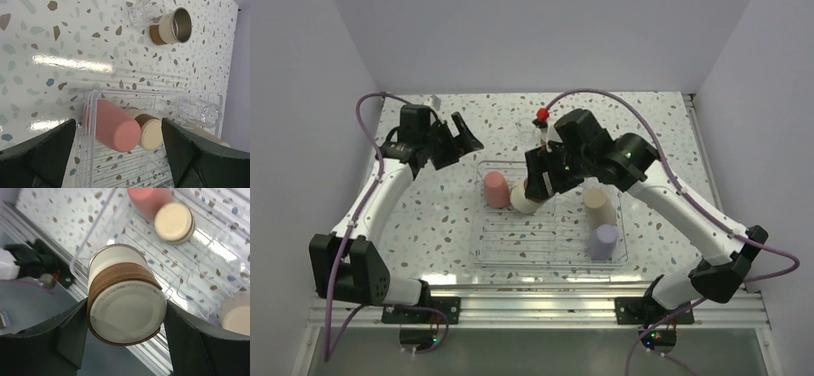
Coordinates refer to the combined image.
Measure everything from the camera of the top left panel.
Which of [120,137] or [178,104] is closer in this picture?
[120,137]

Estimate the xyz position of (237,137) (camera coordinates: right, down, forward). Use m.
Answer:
(0.525, 0.197, 0.715)

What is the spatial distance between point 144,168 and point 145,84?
252 millimetres

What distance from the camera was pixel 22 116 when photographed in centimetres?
26.1

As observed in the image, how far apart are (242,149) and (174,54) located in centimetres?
59.1

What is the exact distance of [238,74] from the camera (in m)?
0.72

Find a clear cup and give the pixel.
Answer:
[209, 113]

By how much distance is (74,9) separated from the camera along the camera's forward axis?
0.29m

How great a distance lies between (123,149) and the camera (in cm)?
23.2

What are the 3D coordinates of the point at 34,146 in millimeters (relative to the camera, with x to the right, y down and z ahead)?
(-51, 28, 82)

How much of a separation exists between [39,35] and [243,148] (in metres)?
0.89

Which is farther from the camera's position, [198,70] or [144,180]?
[198,70]

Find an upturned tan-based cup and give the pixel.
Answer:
[151,132]

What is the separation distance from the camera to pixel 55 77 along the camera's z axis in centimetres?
28.4

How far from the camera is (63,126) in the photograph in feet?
0.39

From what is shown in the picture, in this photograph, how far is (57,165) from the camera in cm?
10.5

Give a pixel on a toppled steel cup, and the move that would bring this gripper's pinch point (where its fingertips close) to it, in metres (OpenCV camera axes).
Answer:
(171, 26), offset (0.105, -0.172, 0.180)

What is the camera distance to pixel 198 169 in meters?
0.07

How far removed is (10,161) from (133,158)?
1.294 feet

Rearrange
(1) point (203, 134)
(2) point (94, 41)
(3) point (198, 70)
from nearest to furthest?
(2) point (94, 41)
(1) point (203, 134)
(3) point (198, 70)
